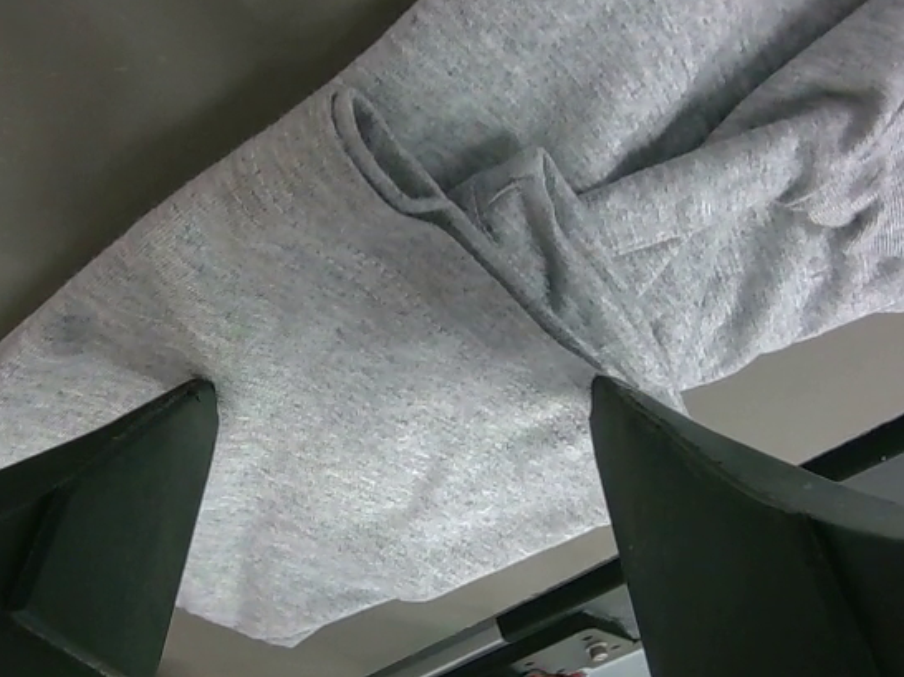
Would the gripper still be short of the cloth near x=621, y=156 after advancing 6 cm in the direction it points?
Nope
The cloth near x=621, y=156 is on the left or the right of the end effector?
right
